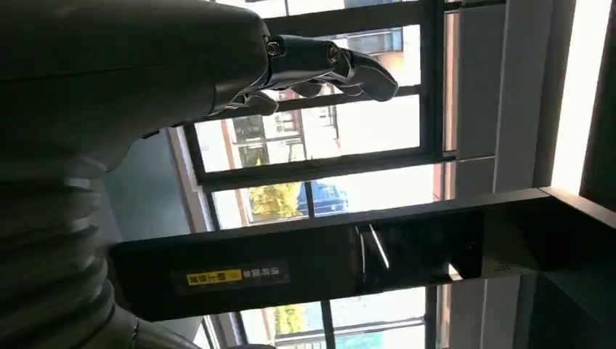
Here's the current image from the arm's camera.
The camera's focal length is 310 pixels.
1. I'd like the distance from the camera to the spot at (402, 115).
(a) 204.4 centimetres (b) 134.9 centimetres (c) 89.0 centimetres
a
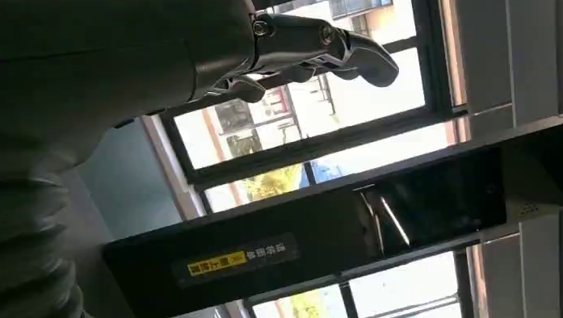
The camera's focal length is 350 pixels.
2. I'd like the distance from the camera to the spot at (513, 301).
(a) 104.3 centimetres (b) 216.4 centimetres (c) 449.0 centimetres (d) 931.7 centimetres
b
